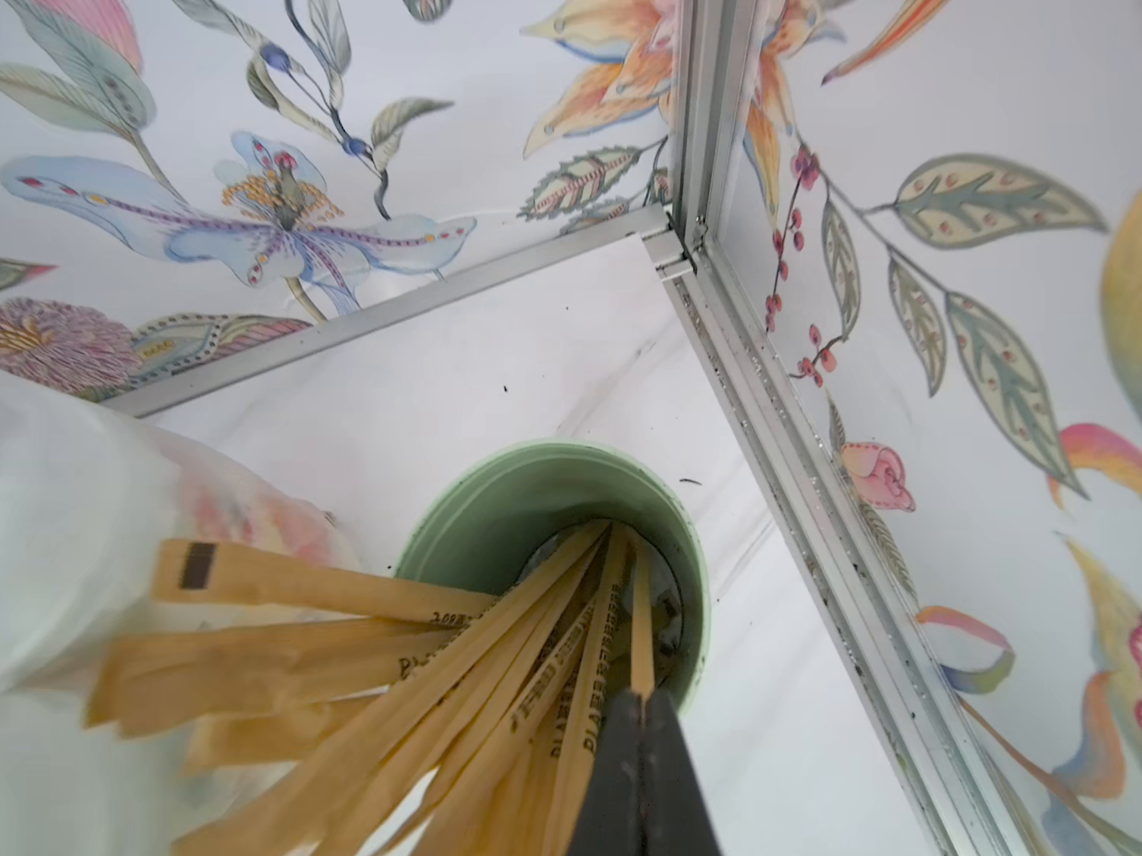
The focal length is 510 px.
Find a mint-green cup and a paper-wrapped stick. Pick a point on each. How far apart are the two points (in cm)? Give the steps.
Mint-green cup: at (547, 484), depth: about 21.9 cm
Paper-wrapped stick: at (204, 573), depth: about 11.8 cm
Gap in the image plane: about 6.3 cm
Depth gap = 21.9 - 11.8 = 10.1 cm
Straight-line distance = sqrt(gap in the image plane^2 + depth gap^2) = sqrt(6.3^2 + 10.1^2) = 11.9 cm
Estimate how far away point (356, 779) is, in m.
0.12
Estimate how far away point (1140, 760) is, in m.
0.22
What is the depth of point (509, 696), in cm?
15.3
